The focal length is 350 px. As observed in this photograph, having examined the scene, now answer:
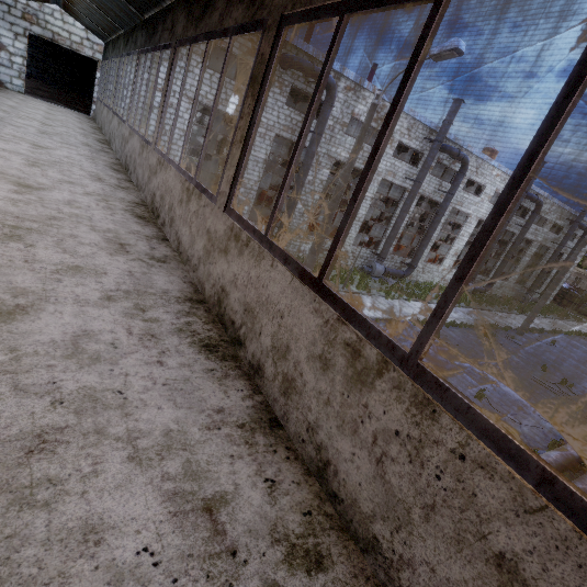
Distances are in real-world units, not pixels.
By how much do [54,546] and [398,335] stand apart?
1819 cm

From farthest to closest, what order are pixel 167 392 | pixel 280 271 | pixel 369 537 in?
1. pixel 280 271
2. pixel 167 392
3. pixel 369 537

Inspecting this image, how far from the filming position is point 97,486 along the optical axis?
4.57 feet

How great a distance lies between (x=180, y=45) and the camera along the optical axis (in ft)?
15.6

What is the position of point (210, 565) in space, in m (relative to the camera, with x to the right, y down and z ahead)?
(-0.32, 1.02, 1.30)

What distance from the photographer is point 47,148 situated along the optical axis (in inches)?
257

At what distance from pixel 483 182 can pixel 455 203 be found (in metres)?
3.11

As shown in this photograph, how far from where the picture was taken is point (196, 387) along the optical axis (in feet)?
7.03

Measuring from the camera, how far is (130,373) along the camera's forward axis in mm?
2033

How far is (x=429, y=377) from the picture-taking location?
143 centimetres

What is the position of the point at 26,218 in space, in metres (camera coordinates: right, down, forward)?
(-2.70, -0.75, 3.40)

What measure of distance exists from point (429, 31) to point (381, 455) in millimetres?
1876

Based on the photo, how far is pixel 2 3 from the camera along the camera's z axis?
1208cm

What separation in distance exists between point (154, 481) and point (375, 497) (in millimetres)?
974

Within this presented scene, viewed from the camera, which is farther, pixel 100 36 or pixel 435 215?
pixel 435 215

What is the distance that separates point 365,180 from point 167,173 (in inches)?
146

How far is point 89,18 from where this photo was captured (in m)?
11.0

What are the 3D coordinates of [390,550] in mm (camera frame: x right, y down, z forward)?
(397, 1064, 1478)

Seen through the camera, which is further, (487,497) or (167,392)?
(167,392)

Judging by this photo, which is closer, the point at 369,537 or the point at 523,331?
the point at 369,537

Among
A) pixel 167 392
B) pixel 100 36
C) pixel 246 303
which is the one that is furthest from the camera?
pixel 100 36

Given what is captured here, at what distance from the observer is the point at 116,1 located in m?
7.28

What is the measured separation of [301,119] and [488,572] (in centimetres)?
2154
